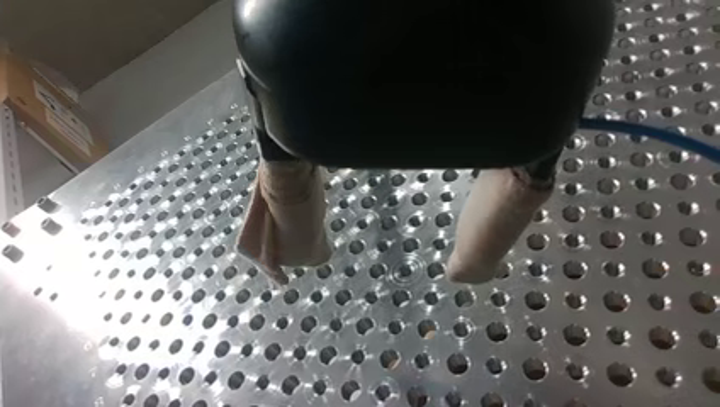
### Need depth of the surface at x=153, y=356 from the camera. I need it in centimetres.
25.8

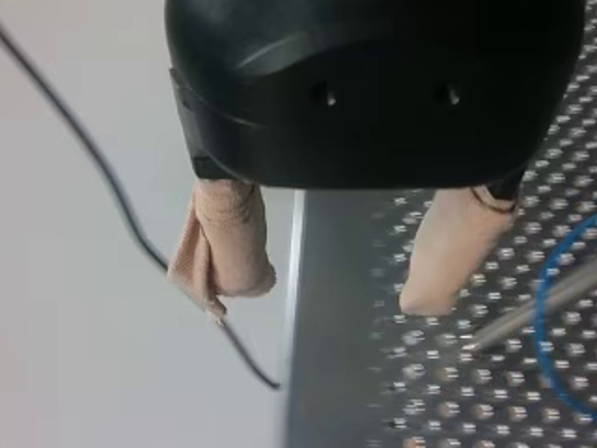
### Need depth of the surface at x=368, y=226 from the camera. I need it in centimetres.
36.5

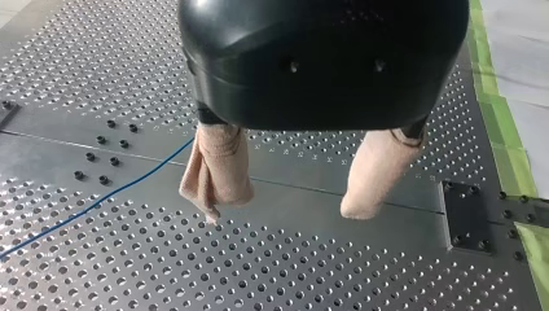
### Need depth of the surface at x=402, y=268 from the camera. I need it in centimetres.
43.9

